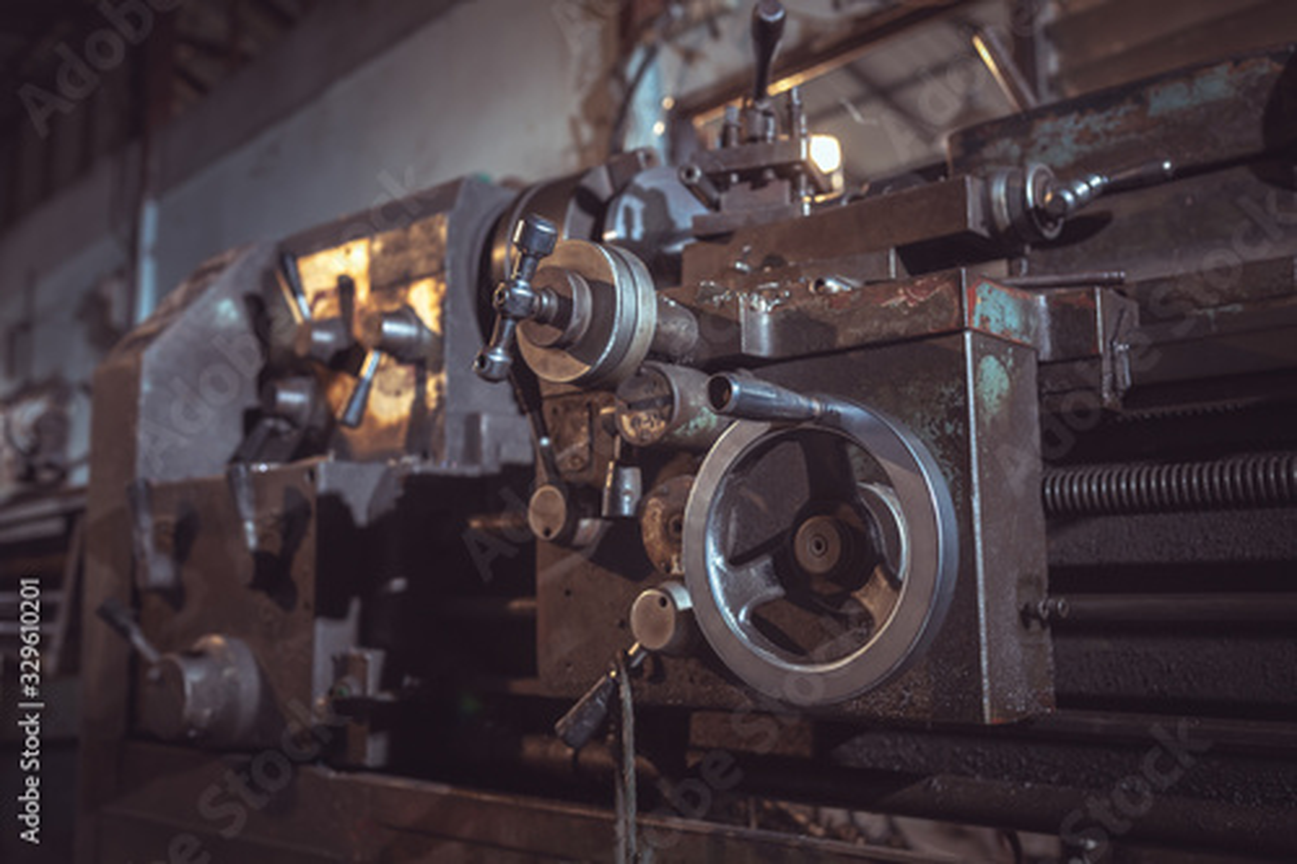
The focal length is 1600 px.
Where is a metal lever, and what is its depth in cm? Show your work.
Location: (517, 297)
Endpoints: (488, 380), (543, 219)
Size in the image = √((543 - 488)² + (380 - 219)²) = 170 px
Actual size ≈ 13.0 cm
Distance = focal length × actual size / size in the image = 1600 × 13.0 / 170 = 122.4 cm
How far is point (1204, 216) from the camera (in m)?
1.409
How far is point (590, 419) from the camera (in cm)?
139.6
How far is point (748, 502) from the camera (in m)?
1.277
